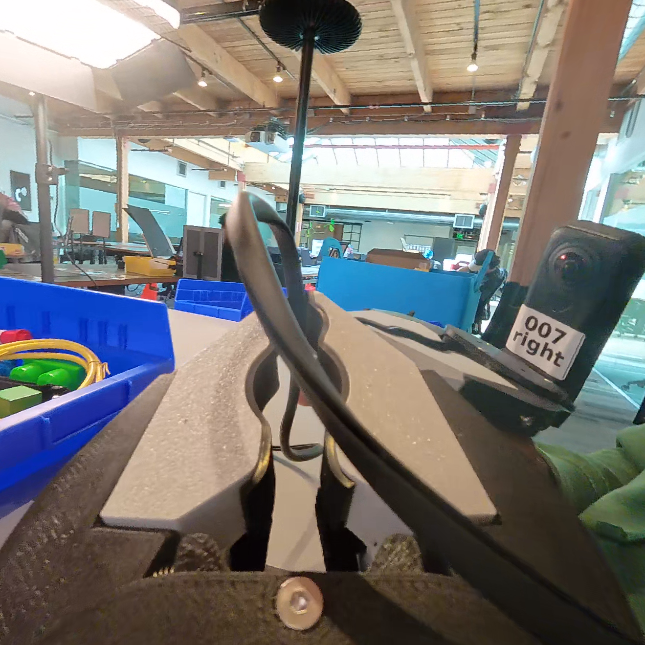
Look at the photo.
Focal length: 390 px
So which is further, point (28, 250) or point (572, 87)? point (28, 250)
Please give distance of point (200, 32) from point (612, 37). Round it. 15 feet
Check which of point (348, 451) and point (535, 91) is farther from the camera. point (535, 91)
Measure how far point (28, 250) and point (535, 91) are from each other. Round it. 20 feet
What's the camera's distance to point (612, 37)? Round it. 5 feet
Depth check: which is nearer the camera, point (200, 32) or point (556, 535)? point (556, 535)
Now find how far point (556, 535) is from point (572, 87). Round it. 6 feet
